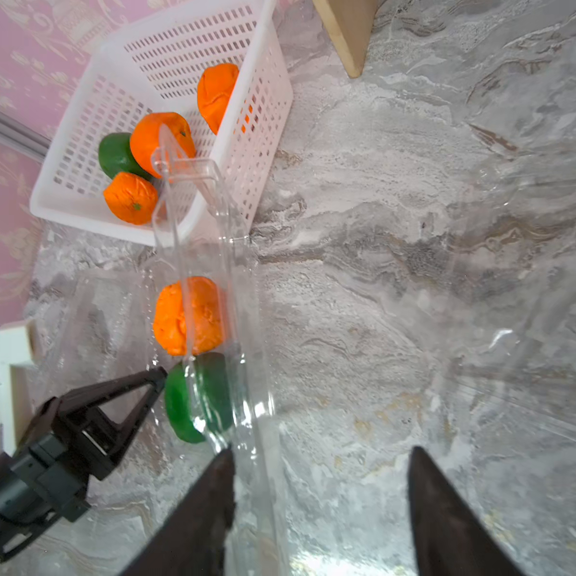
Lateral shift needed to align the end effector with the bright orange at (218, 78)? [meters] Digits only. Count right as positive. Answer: -0.117
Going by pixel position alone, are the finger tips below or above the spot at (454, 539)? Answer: above
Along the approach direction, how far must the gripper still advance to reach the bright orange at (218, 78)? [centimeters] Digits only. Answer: 37.1
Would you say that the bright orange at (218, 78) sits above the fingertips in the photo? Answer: yes
